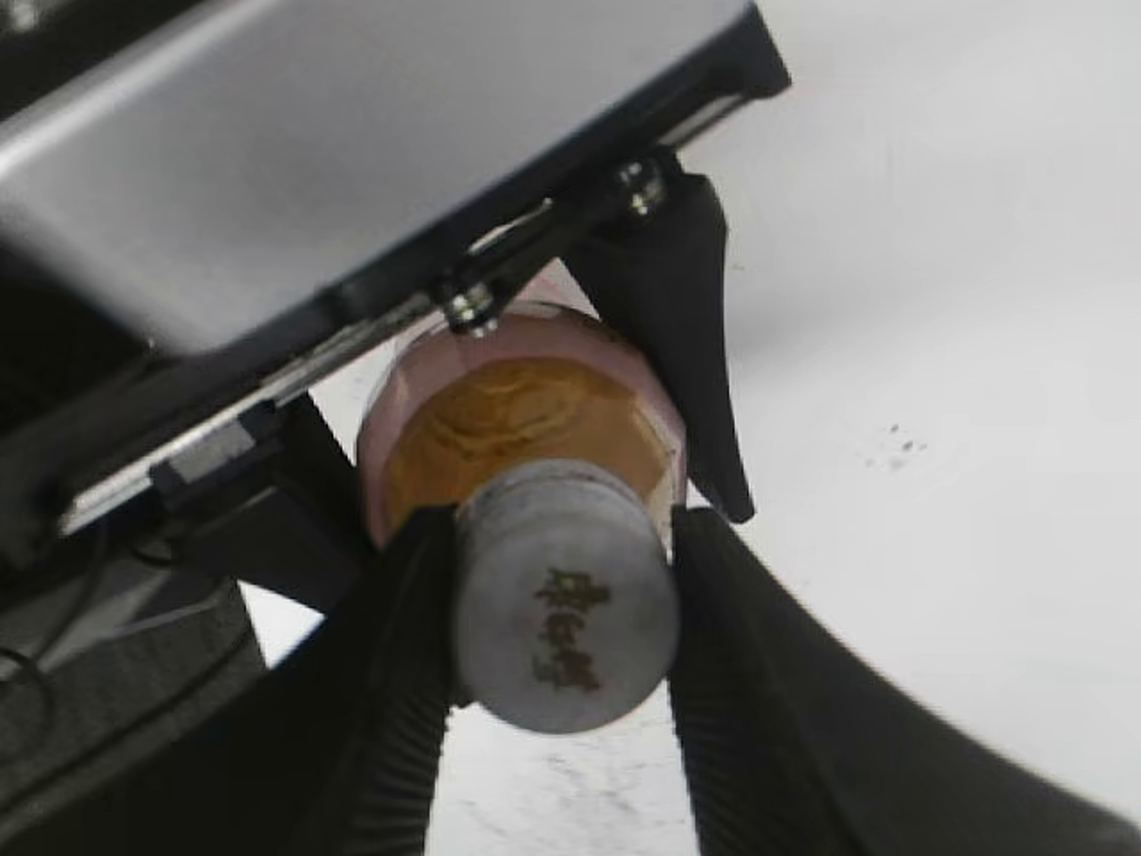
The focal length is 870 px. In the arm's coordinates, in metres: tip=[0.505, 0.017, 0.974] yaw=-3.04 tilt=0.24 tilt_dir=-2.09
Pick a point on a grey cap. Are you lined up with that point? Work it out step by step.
Grey cap: pixel (567, 619)
Spot straight below the gripper: (566, 577)
Gap right in the picture ≈ -0.003 m
Gap up in the picture ≈ 0.003 m
Picture right, in the arm's axes = (cos(yaw), sin(yaw)) = (cos(-3.04), sin(-3.04)) = (-0.995, -0.101)
Picture up, in the arm's axes = (-sin(yaw), cos(yaw)) = (0.101, -0.995)
Move = gap right × picture right + gap up × picture up = -0.003 × (-0.995, -0.101) + 0.003 × (0.101, -0.995) = (0.003, -0.003) m
New position = tip + move = (0.505, 0.017) + (0.003, -0.003) = (0.508, 0.014) m
Length of the move = √(0.003² + (-0.003)²) = 0.004 m
Lined up (within 0.02 m)? 0.004 < 0.02, so yes
